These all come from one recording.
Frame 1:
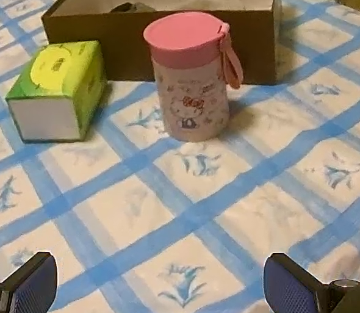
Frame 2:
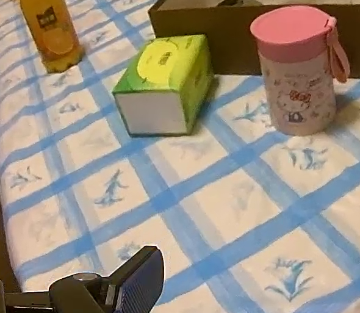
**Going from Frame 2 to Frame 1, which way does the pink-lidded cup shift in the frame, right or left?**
Left

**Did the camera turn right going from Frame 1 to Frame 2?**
No

